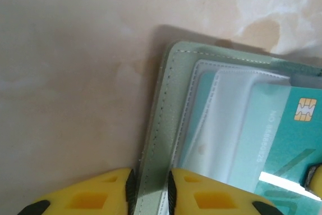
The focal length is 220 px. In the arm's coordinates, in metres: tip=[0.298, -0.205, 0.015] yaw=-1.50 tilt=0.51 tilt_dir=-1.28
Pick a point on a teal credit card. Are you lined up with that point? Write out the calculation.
Teal credit card: pixel (288, 135)
Where the gripper would land: (151, 177)
Offset right in the picture ≈ 0.066 m
Offset up in the picture ≈ 0.011 m
Picture right, in the arm's axes = (cos(yaw), sin(yaw)) = (cos(-1.50), sin(-1.50)) = (0.071, -0.997)
Picture up, in the arm's axes = (-sin(yaw), cos(yaw)) = (0.997, 0.071)
Move = offset right × picture right + offset up × picture up = 0.066 × (0.071, -0.997) + 0.011 × (0.997, 0.071) = (0.016, -0.065) m
Target = tip + move = (0.298, -0.205) + (0.016, -0.065) = (0.314, -0.270) m
Length of the move = √(0.016² + (-0.065)²) = 0.067 m
Lined up (within 0.02 m)? 0.067 ≥ 0.02, so no
